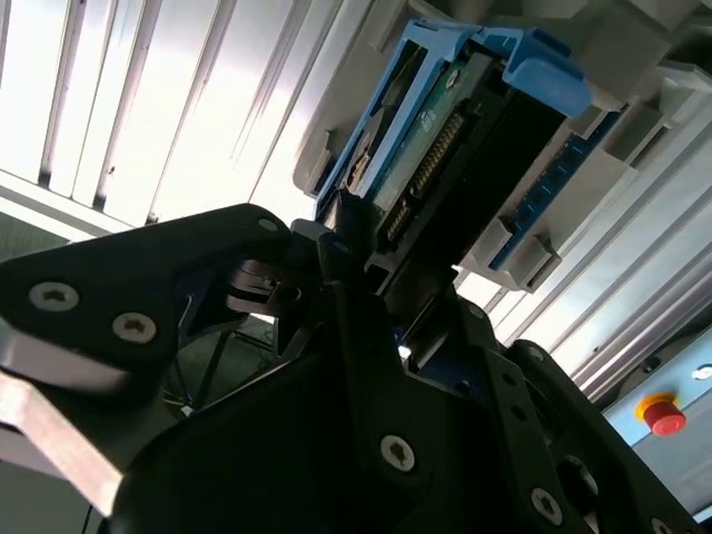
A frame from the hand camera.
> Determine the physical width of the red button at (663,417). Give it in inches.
About 1.0 inches, judging by the image.
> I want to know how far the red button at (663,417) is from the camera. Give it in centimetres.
Around 36.7 centimetres.
